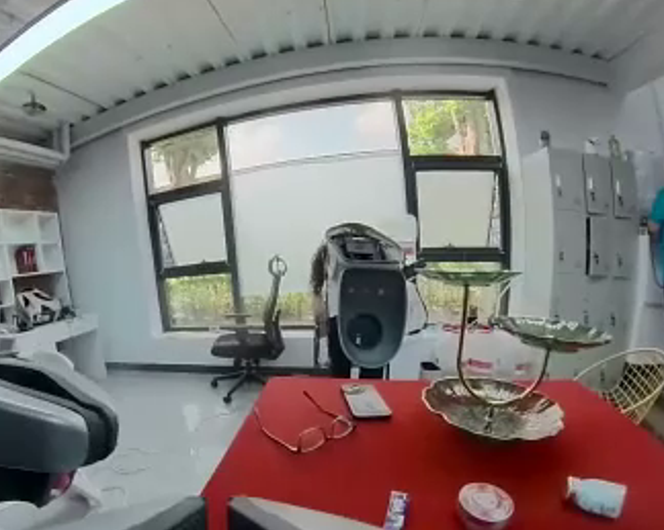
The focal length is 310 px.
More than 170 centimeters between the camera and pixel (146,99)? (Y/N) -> Y
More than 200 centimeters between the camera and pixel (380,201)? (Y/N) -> Y
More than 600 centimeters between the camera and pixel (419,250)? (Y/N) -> N
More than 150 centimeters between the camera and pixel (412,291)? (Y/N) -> Y
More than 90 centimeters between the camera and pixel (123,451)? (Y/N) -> Y
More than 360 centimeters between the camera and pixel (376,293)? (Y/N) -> N
